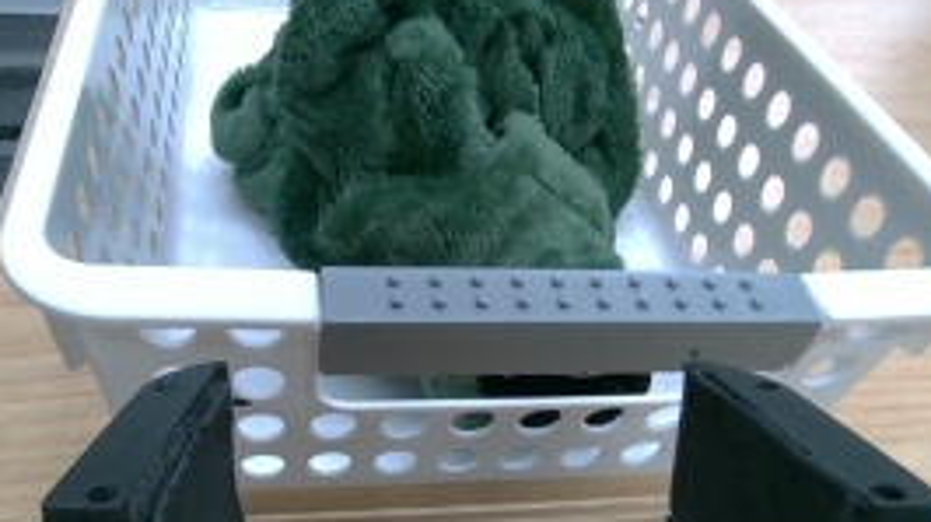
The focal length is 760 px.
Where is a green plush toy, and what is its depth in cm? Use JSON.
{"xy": [425, 138], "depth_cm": 15.7}
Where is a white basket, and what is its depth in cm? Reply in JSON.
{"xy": [792, 187], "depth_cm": 18.3}
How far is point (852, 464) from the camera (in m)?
0.075
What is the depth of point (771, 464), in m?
0.082
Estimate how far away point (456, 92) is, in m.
0.156
